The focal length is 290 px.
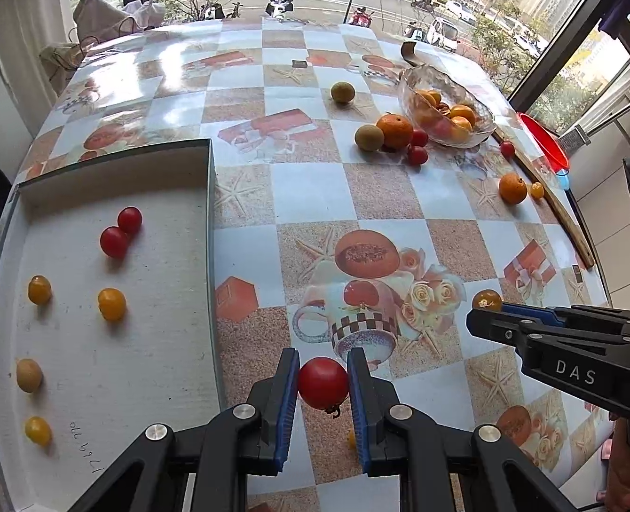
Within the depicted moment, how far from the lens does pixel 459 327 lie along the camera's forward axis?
0.209 meters

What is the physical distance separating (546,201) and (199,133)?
17.54 inches

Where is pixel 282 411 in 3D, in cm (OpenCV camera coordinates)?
(-0.9, 4.3, 7.3)

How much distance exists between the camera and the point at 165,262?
0.189 meters

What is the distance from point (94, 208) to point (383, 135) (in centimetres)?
27.2

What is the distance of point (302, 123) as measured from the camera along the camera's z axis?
275 millimetres

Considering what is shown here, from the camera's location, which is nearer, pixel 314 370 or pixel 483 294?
pixel 314 370

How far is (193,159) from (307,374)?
0.631ft

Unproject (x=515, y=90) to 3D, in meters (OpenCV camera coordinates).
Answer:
(1.043, -0.913, 1.082)

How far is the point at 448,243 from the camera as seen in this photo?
0.242 meters

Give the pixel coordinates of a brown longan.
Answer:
[29, 375]

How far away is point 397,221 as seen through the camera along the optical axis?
0.793 ft

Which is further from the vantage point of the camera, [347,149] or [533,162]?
[533,162]

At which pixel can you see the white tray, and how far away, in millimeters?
(133, 384), 149 millimeters

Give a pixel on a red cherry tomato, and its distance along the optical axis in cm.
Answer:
(322,382), 10.1 cm

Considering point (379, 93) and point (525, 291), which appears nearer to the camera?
point (525, 291)

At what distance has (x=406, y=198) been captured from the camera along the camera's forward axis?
0.836 ft

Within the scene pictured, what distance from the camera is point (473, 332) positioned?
0.163 metres

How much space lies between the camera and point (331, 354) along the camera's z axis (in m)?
0.187

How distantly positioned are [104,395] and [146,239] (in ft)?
0.388
